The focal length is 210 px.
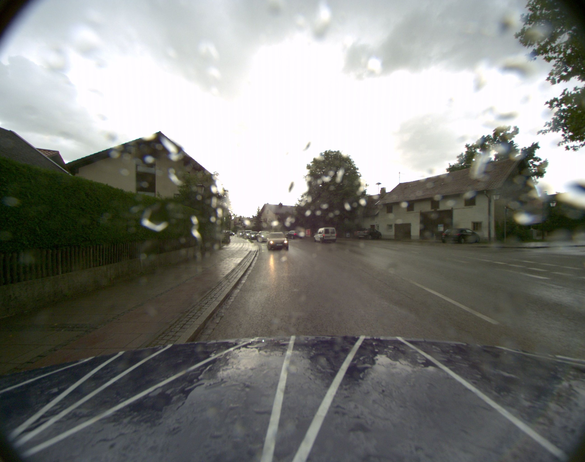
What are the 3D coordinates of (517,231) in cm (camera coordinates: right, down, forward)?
(2238, -20, 2057)

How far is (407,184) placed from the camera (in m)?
32.7

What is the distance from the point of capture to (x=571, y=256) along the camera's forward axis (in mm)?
10281

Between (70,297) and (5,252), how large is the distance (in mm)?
1470

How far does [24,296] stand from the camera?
3.61m

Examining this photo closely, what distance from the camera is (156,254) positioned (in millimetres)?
7718

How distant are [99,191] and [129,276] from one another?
8.24 ft

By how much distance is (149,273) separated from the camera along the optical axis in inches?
282

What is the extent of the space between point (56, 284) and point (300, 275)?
6.13m

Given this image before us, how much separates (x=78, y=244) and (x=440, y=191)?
3075cm

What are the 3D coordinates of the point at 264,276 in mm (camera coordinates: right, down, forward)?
(-1083, 1594, 7553)

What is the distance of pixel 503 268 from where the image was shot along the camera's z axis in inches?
310

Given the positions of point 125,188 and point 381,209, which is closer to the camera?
point 125,188

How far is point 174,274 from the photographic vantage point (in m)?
7.41

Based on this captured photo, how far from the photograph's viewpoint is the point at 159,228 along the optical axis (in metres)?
7.86

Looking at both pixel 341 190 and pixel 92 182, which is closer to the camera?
pixel 92 182

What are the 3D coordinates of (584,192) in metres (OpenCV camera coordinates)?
(56.27, -7.83, 39.74)

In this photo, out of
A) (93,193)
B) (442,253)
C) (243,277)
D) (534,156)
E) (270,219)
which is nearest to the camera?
(93,193)

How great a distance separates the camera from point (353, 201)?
33000 mm

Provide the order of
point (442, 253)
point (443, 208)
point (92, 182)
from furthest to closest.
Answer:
point (443, 208) → point (92, 182) → point (442, 253)

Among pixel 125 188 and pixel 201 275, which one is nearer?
pixel 201 275

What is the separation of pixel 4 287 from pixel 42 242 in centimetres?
87

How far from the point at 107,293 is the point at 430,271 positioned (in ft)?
33.4
